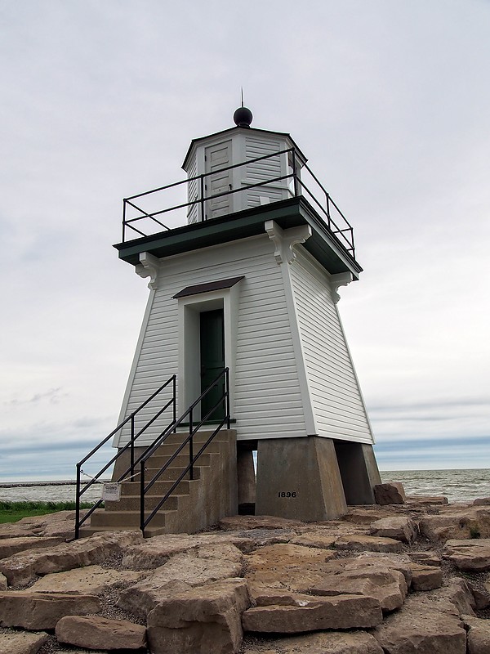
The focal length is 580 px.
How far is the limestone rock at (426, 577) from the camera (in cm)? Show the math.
Edge pixels: (411, 577), (443, 577)
Actual span ≈ 27.1 cm
Span in the image = 443 − 411 = 32 px
Depth = focal length × actual span / span in the image = 580 × 27.1 / 32 = 491.2 cm
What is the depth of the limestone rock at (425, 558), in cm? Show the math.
Edge pixels: (408, 555), (441, 559)
Actual span ≈ 31.6 cm
Span in the image = √((441 − 408)² + (559 − 555)²) = 33 px
Depth = focal length × actual span / span in the image = 580 × 31.6 / 33 = 555.4 cm
